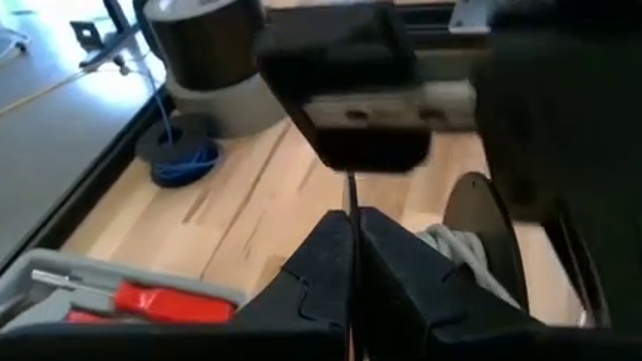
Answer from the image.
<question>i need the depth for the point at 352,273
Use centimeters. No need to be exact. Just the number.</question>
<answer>8</answer>
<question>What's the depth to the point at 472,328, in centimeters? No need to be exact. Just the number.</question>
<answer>6</answer>
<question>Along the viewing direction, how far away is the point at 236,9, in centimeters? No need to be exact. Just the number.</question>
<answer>40</answer>
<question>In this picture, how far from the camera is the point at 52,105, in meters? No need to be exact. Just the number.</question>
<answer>2.43</answer>
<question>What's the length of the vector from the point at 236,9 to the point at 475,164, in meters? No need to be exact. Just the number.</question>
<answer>0.24</answer>
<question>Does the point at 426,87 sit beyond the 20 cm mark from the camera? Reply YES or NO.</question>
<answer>NO</answer>
